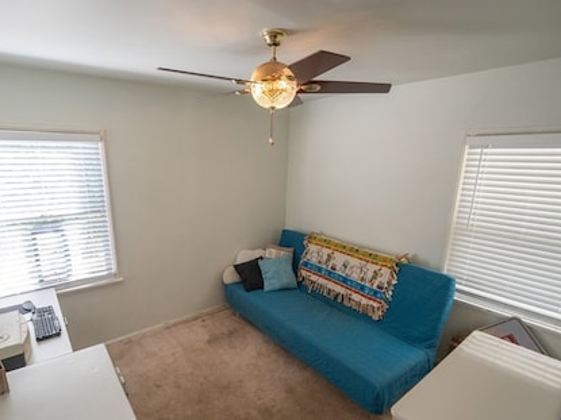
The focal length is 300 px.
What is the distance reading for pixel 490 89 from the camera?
2288 mm

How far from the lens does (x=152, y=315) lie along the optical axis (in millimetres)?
2796

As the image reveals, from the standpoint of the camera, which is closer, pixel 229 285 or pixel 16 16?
pixel 16 16

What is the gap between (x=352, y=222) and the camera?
3.10 m

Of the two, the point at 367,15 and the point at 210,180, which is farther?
the point at 210,180

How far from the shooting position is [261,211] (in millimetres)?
3532

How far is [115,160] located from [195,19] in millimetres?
1497

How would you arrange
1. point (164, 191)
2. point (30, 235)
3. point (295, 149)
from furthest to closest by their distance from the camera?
point (295, 149) → point (164, 191) → point (30, 235)

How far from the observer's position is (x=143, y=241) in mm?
2673

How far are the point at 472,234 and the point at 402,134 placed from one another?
969 mm

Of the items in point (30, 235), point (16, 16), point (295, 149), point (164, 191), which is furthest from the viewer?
point (295, 149)

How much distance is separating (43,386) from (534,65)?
10.1ft

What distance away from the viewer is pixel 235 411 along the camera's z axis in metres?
1.95

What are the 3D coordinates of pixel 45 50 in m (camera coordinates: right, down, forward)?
(-1.42, -0.94, 1.72)

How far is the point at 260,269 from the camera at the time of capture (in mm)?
3185

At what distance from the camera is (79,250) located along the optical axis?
91.7 inches

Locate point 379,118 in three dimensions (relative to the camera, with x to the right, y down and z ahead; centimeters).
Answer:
(84, -79, 285)

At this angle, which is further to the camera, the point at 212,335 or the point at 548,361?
the point at 212,335

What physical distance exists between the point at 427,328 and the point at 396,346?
10.4 inches

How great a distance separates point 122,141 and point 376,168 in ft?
7.39

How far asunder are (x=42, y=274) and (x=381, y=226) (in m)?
2.94

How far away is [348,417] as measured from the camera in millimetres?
1992

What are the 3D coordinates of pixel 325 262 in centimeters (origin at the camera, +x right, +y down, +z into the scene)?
(41, 55, 302)
